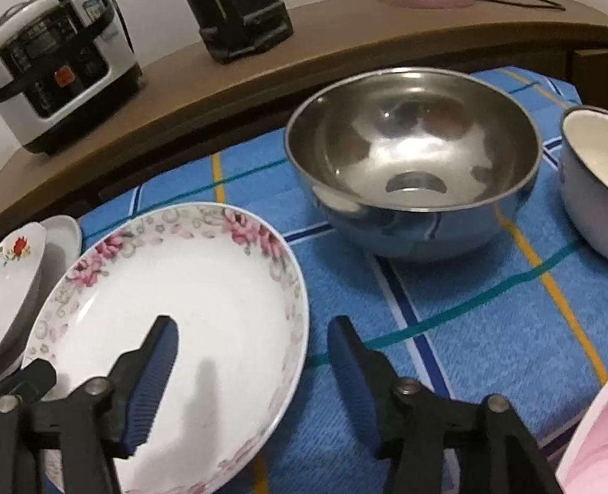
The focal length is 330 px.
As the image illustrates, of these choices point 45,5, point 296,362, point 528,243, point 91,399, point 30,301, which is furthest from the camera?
point 45,5

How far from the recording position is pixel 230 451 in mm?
110

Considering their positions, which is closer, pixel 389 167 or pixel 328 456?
pixel 328 456

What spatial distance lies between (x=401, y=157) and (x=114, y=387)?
7.17 inches

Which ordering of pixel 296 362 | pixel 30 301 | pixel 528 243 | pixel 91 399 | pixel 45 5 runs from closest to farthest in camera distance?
pixel 91 399, pixel 296 362, pixel 528 243, pixel 30 301, pixel 45 5

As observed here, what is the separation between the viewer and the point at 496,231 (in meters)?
0.119

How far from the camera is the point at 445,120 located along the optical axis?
17.0cm

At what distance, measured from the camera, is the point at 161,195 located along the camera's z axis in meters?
0.247

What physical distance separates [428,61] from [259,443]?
13.84 inches

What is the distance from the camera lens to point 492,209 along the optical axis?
0.102 meters

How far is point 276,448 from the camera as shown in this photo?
115mm

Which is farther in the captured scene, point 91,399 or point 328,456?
point 328,456

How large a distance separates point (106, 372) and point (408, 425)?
158 millimetres

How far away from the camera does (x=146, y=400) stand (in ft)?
0.242

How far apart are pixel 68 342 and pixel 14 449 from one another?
0.490 ft

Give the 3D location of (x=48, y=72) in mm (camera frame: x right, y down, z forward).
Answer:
(-278, -201, 241)

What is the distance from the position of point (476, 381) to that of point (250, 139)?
0.275 metres

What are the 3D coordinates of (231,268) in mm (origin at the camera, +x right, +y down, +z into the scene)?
(-39, 12, 171)

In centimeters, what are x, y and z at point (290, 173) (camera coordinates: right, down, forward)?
(-0.9, -5.2, 22.6)

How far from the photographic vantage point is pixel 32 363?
0.389ft

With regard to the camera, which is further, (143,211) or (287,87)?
(287,87)

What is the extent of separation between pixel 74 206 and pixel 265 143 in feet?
0.760

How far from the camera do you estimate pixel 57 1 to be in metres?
0.206
